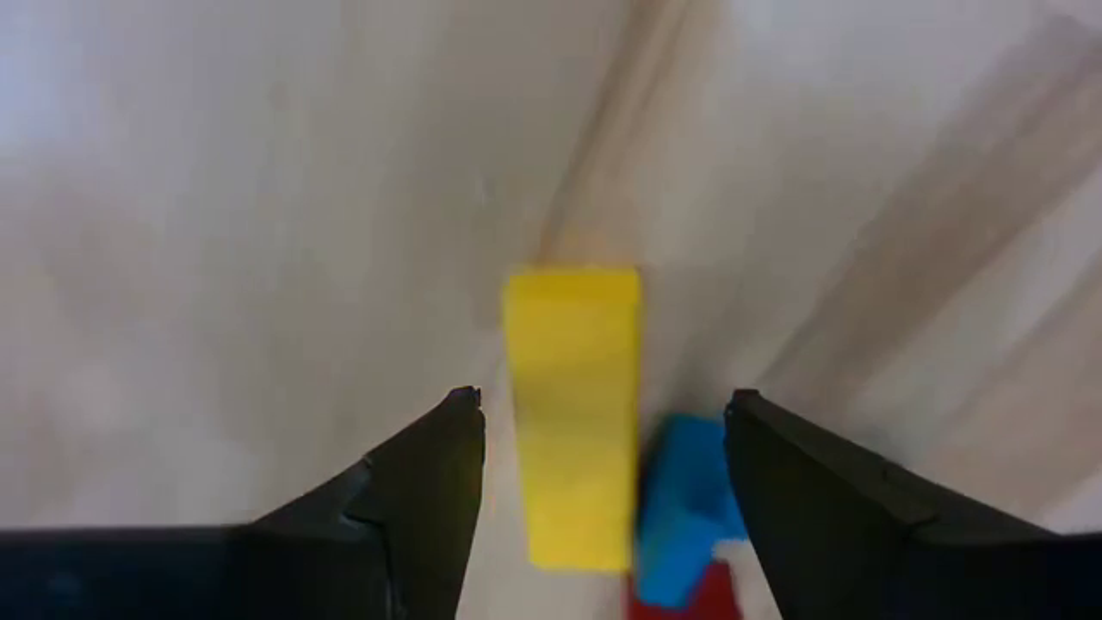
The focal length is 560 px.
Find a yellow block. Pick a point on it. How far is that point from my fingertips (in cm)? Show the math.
Where the fingertips would meet: at (607, 413), depth ≈ 11.0 cm
Yellow block: at (572, 307), depth ≈ 10.1 cm
Forward = object depth - fingertip depth = 10.1 - 11.0 = -0.9 cm
Right of the fingertips ≈ -0.7 cm
Down from the fingertips ≈ -2.1 cm
Total distance = √(forward² + right² + down²) = √((-0.9)² + (-0.7)² + (-2.1)²) = 2.4 cm
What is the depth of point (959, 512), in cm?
6.1
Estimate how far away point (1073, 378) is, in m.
0.120
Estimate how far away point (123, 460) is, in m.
0.149
